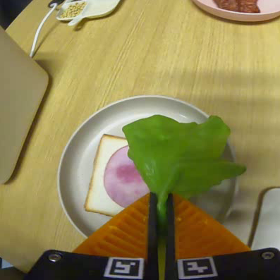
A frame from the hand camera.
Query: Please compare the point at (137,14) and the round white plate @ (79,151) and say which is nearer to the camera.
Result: the round white plate @ (79,151)
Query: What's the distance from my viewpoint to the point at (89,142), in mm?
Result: approximately 284 millimeters
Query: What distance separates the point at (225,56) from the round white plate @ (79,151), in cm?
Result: approximately 25.2 centimeters
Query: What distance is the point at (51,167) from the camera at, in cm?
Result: approximately 31.3 centimeters
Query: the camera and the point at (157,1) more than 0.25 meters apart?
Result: yep
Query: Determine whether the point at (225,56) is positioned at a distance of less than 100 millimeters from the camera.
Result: nope
